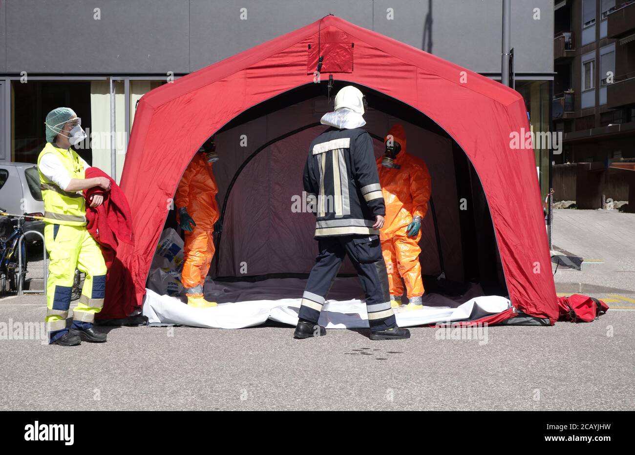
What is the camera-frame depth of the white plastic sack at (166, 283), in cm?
734.8
